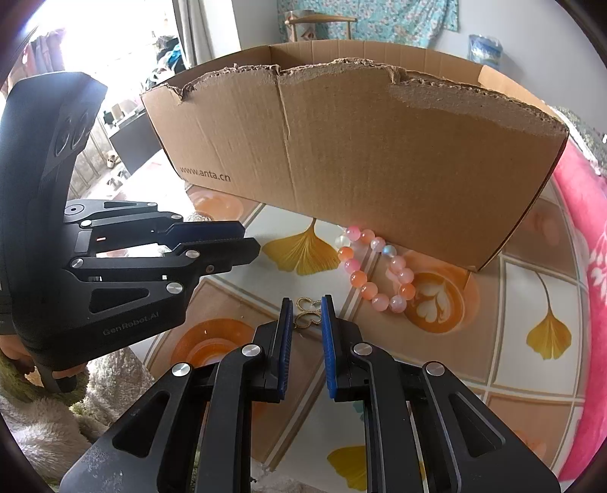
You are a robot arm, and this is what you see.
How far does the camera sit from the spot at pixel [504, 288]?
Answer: 4.7 in.
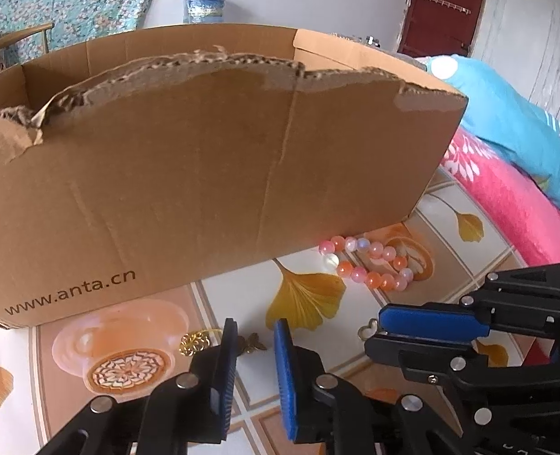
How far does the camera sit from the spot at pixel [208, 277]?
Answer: 5.7 in.
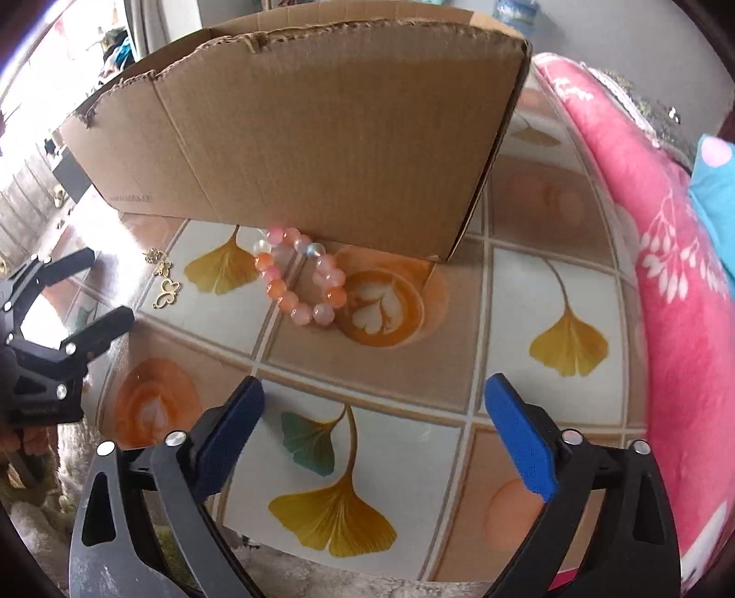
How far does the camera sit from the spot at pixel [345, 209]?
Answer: 4.9 in.
